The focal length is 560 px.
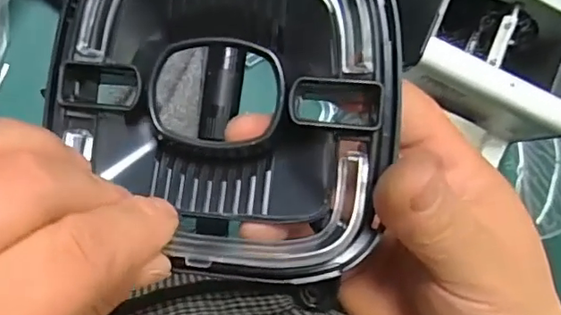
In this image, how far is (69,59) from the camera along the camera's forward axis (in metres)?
0.188

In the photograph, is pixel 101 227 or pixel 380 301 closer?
pixel 101 227

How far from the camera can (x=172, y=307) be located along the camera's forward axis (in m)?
0.264

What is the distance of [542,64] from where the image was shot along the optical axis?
0.488 metres

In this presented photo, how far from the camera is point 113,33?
0.631 feet

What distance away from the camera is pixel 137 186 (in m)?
0.193

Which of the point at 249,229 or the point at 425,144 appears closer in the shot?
the point at 249,229

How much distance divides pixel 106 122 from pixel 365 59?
93mm

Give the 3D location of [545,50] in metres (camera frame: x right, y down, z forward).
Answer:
(0.216, -0.089, 0.486)

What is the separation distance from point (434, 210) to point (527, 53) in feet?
1.250

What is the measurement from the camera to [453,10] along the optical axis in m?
0.502

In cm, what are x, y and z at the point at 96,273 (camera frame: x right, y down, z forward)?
(-4.7, 3.0, 13.8)

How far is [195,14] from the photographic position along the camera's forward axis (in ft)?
0.636

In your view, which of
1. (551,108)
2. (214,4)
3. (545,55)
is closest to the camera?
(214,4)

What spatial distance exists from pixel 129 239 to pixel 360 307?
0.119 meters

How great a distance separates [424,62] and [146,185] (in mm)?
295

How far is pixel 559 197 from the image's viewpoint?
0.578 metres

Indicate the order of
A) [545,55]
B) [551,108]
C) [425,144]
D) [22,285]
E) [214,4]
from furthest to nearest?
[545,55] > [551,108] > [425,144] > [214,4] > [22,285]

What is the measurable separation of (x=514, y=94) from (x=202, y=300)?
0.279 meters

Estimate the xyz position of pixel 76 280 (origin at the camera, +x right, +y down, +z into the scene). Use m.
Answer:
(-0.051, 0.031, 0.135)

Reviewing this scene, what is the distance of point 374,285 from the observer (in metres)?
0.233

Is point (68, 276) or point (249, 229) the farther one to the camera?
point (249, 229)

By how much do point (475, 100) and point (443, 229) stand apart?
28.4 centimetres
